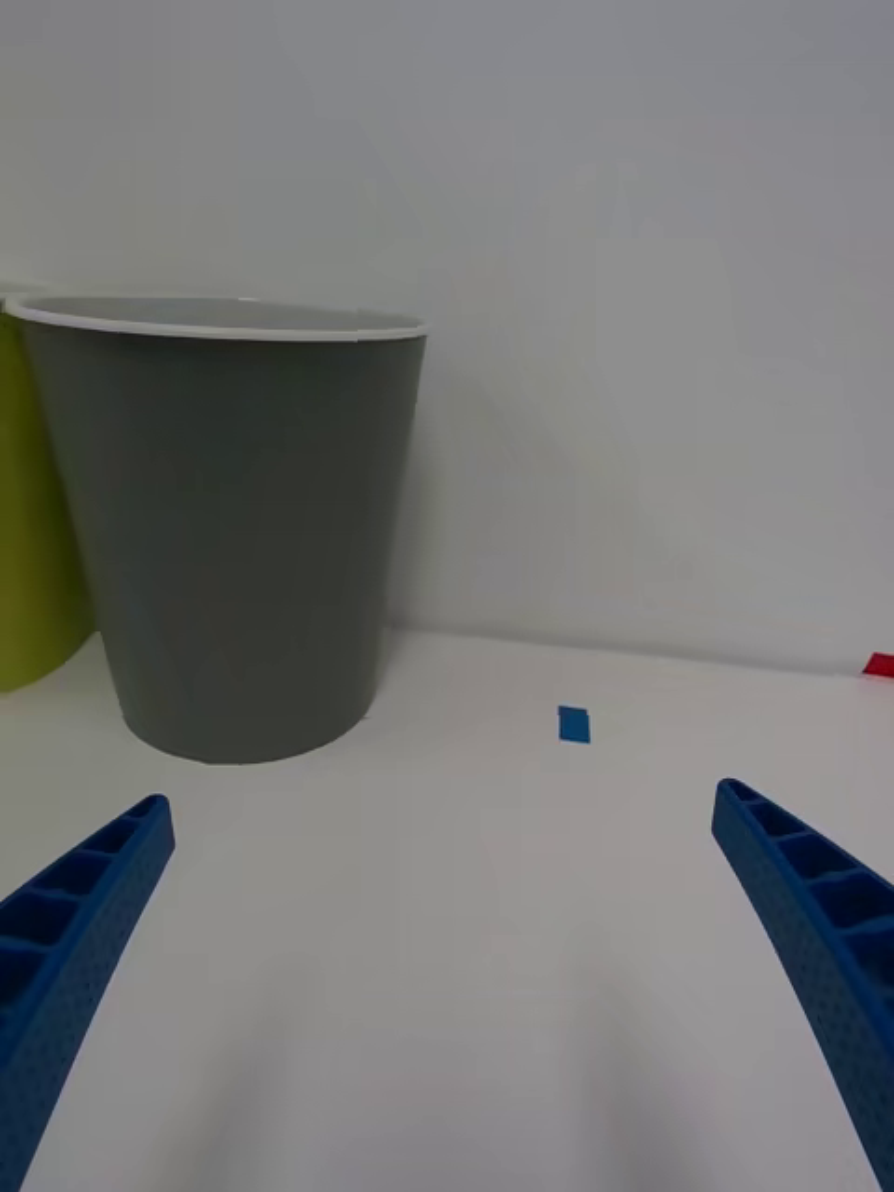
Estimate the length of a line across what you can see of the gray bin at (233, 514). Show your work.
Physical size ≈ 28.1 cm
Opposite edges: (203, 758), (217, 300)
Size in pixels = sqrt((217 - 203)^2 + (758 - 300)^2) = 458 px
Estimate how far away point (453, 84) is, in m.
0.408
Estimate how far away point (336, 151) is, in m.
0.429
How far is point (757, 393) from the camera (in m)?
0.466
